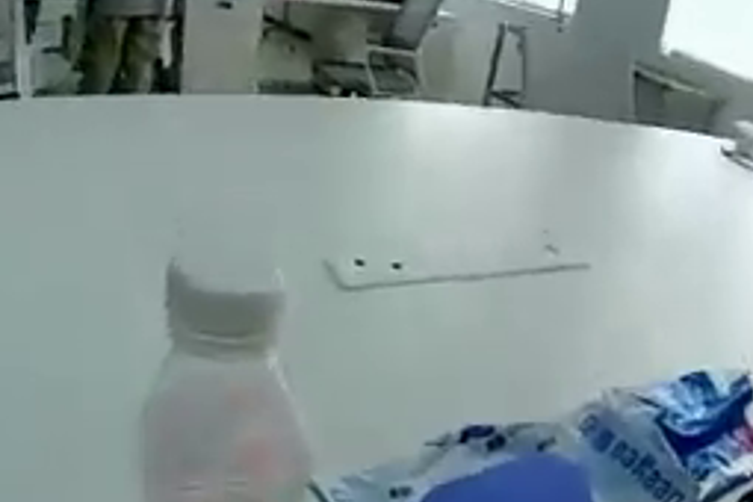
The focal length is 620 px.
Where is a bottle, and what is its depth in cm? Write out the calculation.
Pixel: (222, 441)
Edges: (143, 453), (308, 453)
Size in the image = 308 - 143 = 165 px
Actual size ≈ 4.7 cm
Distance from the camera = focal length · actual size / size in the image = 620 · 4.7 / 165 = 17.7 cm
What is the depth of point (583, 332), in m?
0.498
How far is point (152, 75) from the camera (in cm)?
276.9
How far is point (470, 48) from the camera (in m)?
3.978
